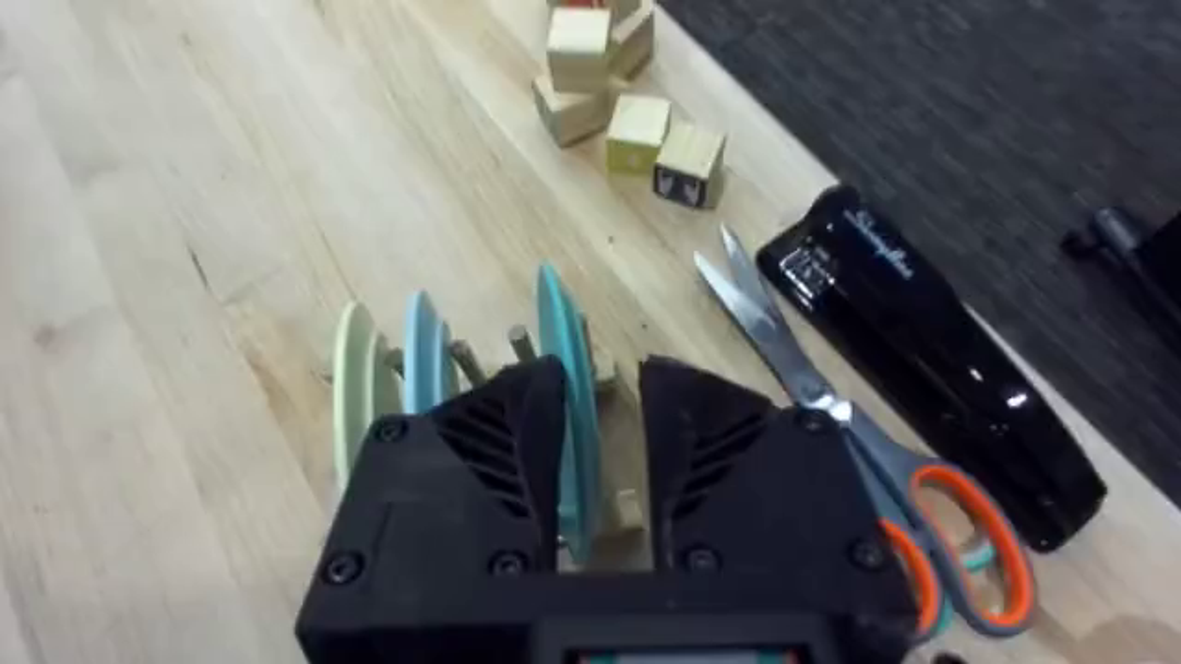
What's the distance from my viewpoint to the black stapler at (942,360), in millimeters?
~283 millimeters
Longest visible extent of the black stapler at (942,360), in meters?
~0.170 meters
